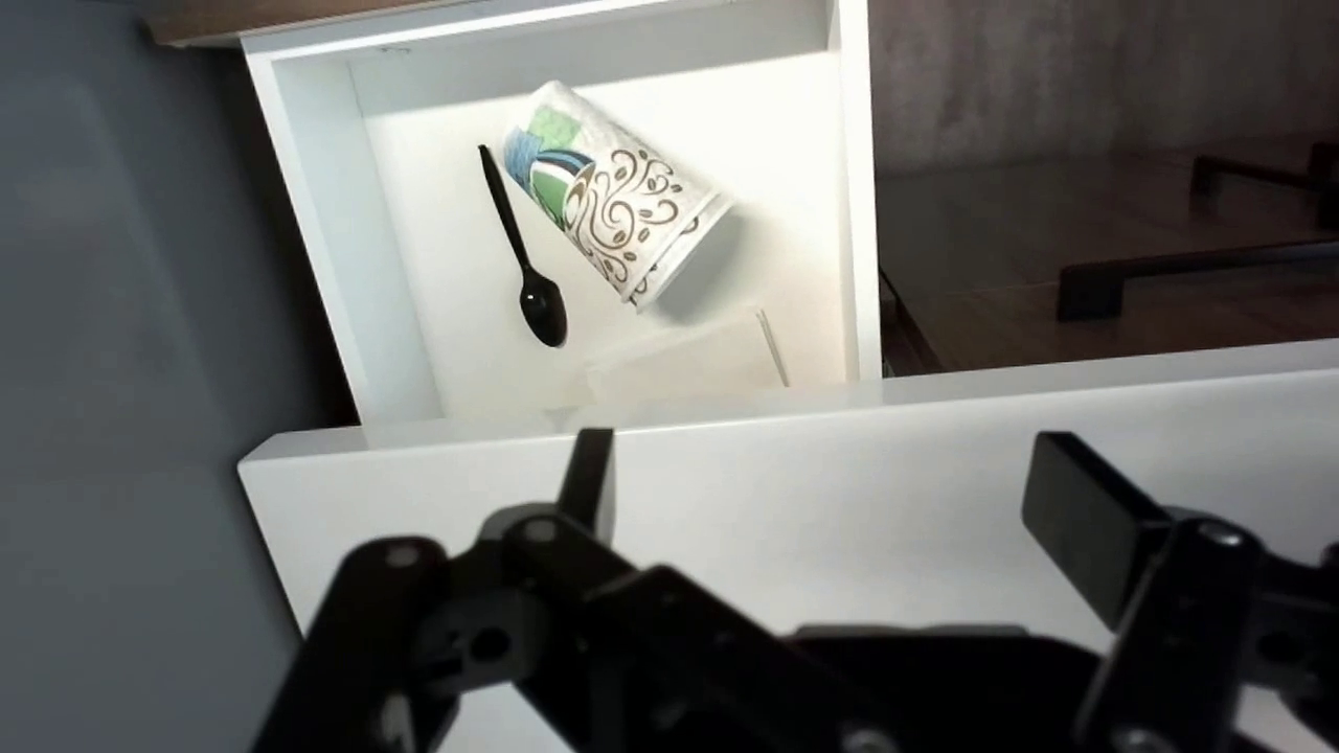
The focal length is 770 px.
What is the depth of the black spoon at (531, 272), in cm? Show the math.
Physical span ~ 12.7 cm
Edges: (495, 164), (556, 347)
Span in pixels = sqrt((556 - 495)**2 + (347 - 164)**2) = 193 px
Depth = focal length * physical span / span in pixels = 770 * 12.7 / 193 = 50.7 cm
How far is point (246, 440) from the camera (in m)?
0.441
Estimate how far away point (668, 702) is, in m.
0.084
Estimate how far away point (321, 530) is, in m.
0.436
